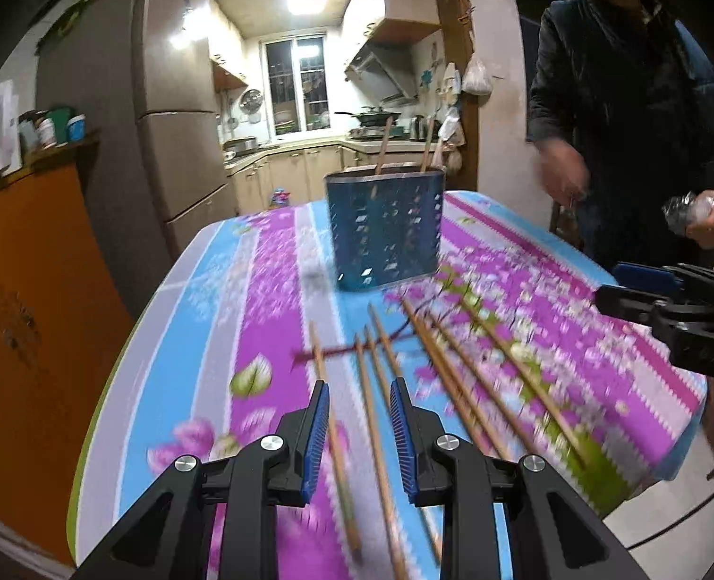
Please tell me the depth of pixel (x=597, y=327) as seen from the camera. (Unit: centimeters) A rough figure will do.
27 cm
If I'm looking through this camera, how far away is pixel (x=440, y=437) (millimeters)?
75 mm
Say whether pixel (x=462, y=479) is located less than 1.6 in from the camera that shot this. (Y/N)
N
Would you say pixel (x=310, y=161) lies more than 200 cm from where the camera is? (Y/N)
Y
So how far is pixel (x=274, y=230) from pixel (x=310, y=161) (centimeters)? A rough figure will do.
267 cm
